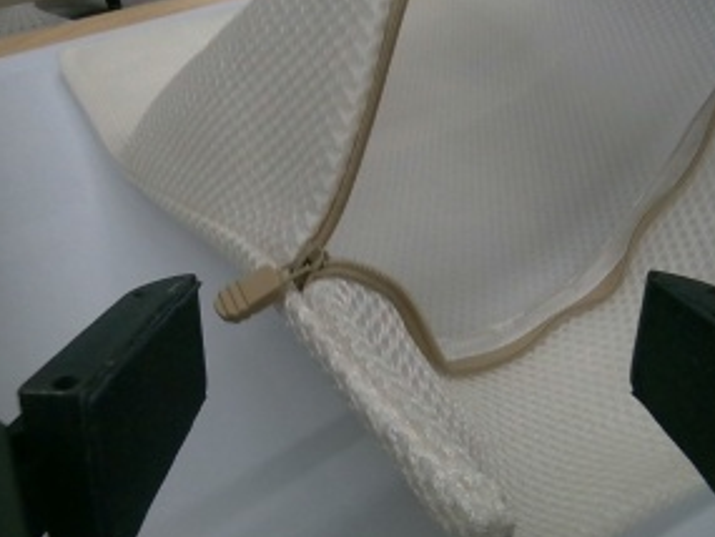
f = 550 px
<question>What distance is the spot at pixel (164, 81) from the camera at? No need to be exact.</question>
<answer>307 millimetres.</answer>
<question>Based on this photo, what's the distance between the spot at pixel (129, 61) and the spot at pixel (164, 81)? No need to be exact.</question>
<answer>35 millimetres.</answer>
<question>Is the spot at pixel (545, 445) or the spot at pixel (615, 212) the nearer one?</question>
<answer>The spot at pixel (545, 445).</answer>
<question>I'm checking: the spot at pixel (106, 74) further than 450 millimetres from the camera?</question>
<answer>No.</answer>
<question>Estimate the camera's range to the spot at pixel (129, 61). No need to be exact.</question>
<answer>323 millimetres.</answer>
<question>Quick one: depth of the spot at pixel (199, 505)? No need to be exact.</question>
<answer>153 millimetres.</answer>
